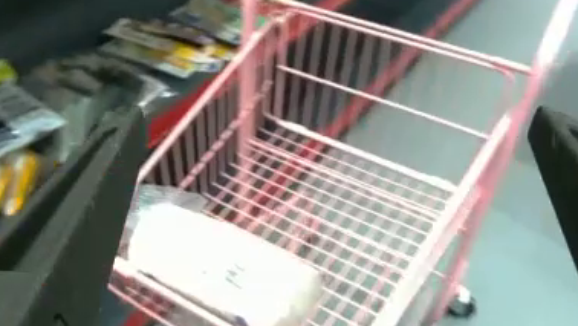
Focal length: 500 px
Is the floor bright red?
No, the floor is grayish.
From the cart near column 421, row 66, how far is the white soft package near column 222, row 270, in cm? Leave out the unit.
158.7
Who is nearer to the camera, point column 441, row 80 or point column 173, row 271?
point column 173, row 271
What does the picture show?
A pink wire cart holding a white package stands beside a dark shelf of packaged goods, with dark gripper fingers at the photo's edges.
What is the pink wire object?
A shopping cart or basket
